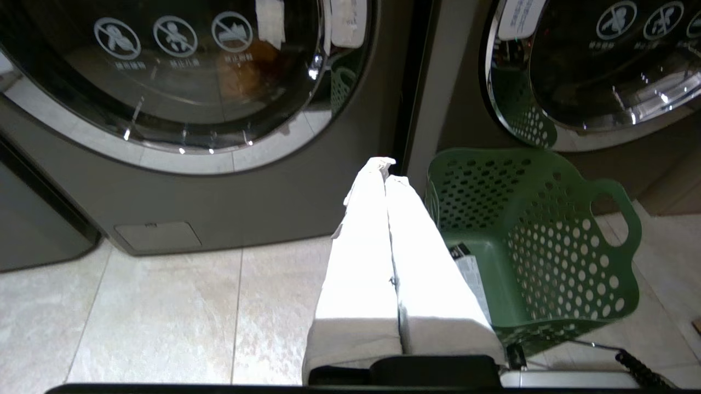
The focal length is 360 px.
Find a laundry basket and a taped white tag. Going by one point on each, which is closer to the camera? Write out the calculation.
Laundry basket: at (510, 196), depth ≈ 82.9 cm
Taped white tag: at (349, 15), depth ≈ 49.9 cm
Comparison: 49.9 < 82.9
Closer: taped white tag
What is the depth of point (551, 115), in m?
0.647
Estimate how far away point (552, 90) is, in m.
0.615
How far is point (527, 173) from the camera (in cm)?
76.9
